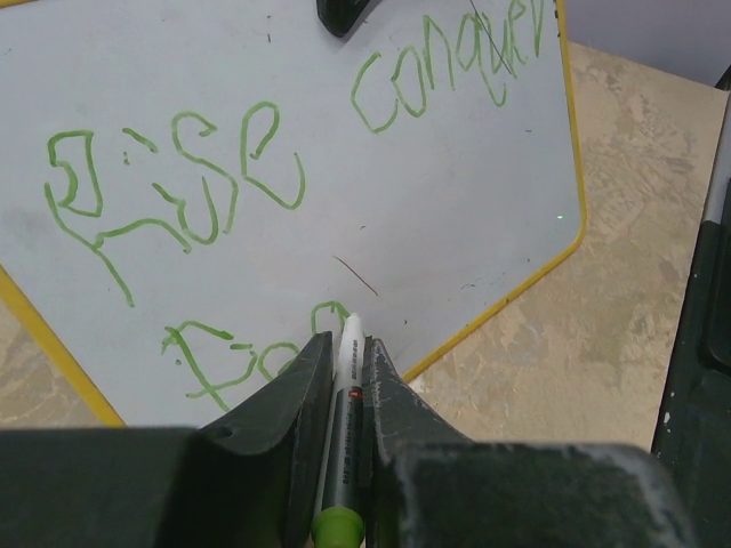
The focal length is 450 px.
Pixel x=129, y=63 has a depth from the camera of 14.5 centimeters.
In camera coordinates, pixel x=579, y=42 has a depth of 52.1 centimeters.
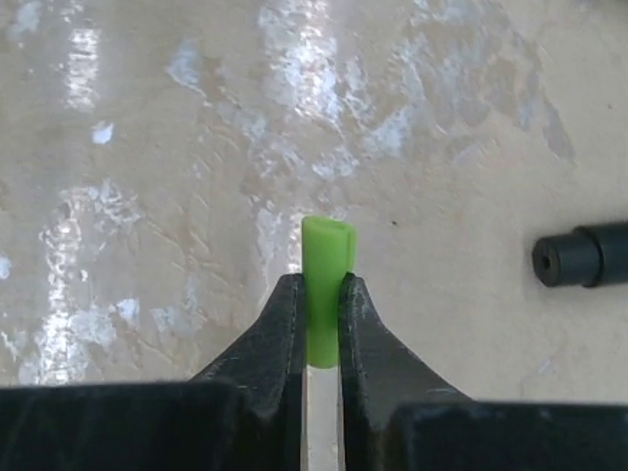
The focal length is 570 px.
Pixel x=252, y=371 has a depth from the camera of 8.3 centimeters.
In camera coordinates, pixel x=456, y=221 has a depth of 27.4 centimeters.
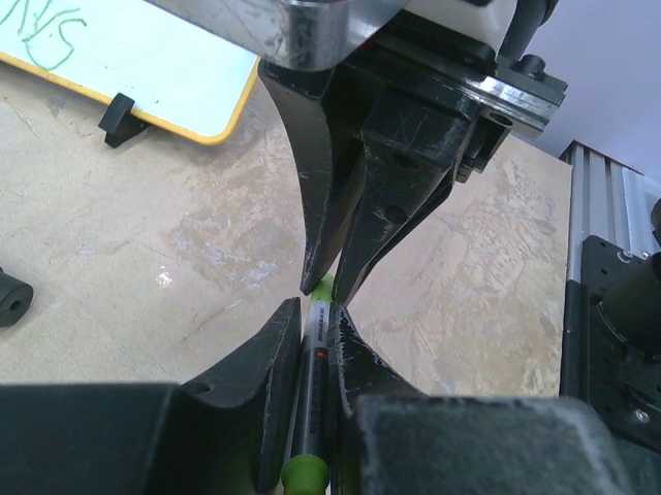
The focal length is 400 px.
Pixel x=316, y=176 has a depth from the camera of 13.8 centimeters.
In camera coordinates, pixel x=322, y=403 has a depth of 10.1 centimeters.
